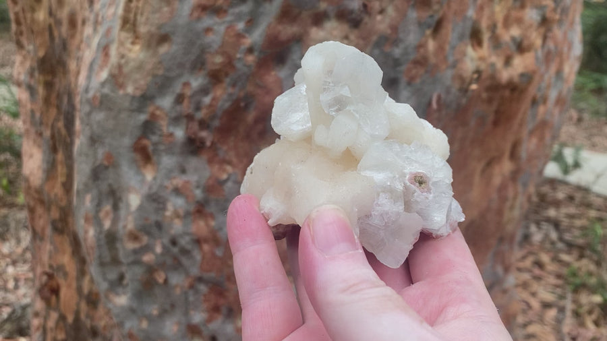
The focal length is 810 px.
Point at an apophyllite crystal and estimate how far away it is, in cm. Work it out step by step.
Position in the image: (354, 157)
Edges: (285, 92), (441, 236)
Apparent span = √((441 − 285)² + (236 − 92)²) = 212 px
Actual span ≈ 7.4 cm
Distance from the camera = focal length × actual span / apparent span = 810 × 7.4 / 212 = 28.3 cm
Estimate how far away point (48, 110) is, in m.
0.42
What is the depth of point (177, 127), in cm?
34.3
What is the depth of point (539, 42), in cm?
42.0
